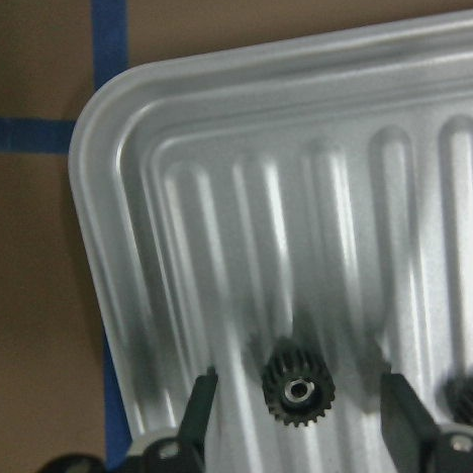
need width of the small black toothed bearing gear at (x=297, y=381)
Approx. 2.1 centimeters
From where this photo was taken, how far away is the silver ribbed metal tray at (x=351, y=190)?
Approx. 14.2 centimeters
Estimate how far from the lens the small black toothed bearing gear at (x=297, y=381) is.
Approx. 14.7 centimeters
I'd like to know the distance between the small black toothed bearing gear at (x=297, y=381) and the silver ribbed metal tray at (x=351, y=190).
Approx. 6.1 centimeters
